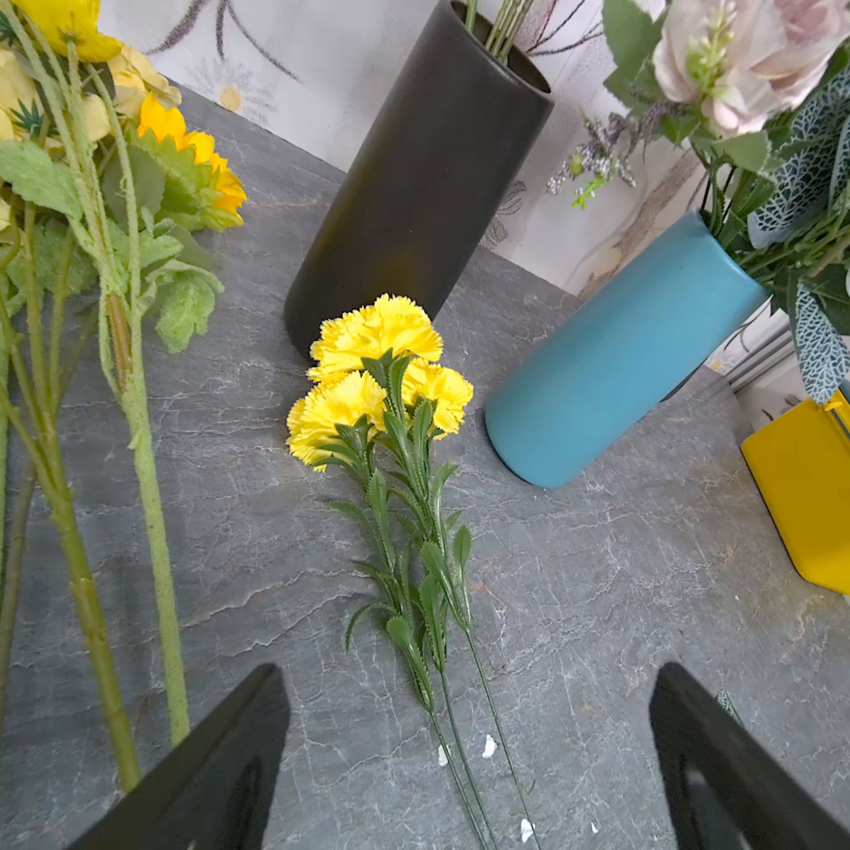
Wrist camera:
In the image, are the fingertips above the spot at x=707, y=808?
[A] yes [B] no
[A]
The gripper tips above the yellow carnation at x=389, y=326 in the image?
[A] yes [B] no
[B]
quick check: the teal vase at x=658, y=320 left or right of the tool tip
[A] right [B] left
[A]
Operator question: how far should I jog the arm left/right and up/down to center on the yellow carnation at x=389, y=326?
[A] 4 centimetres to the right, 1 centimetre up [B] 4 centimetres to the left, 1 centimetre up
[B]
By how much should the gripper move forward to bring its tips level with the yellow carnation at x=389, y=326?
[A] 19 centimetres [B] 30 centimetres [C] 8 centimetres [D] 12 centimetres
[A]
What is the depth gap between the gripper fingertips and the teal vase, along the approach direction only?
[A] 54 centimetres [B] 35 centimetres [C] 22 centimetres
[C]
